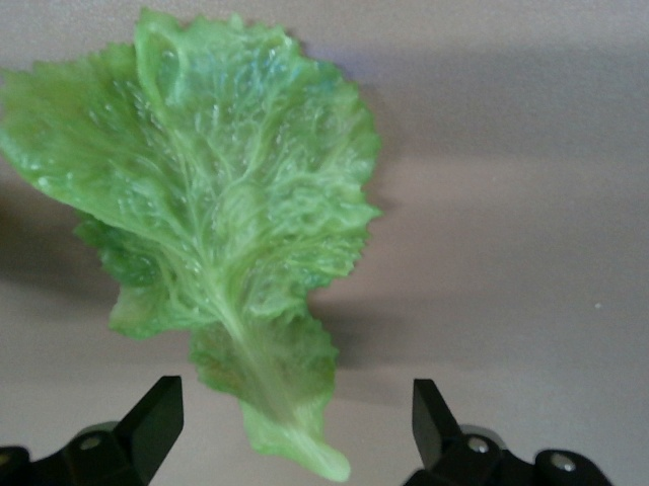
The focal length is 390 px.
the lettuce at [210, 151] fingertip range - 4.0 inches.
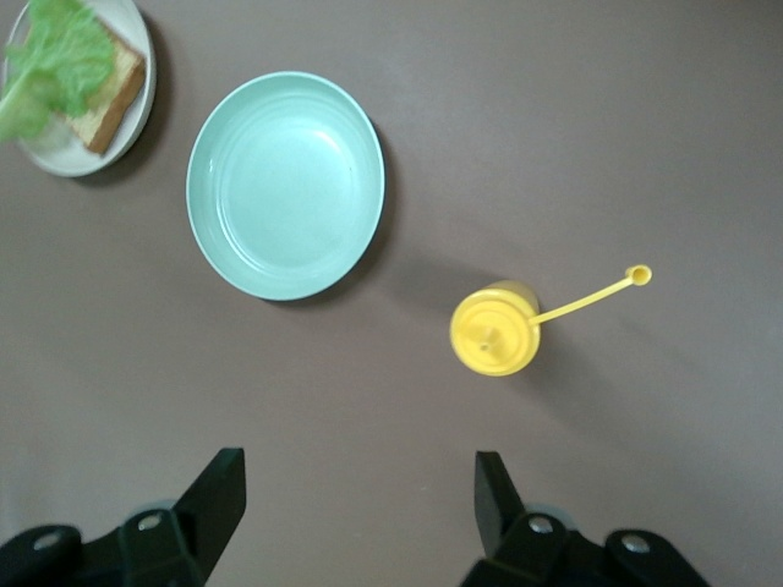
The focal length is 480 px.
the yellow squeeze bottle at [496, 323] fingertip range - 4.5 inches.
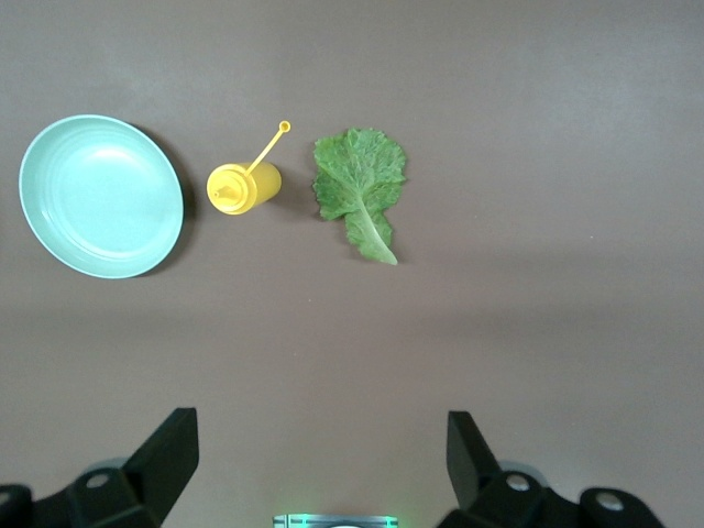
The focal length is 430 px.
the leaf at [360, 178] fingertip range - 15.3 inches.
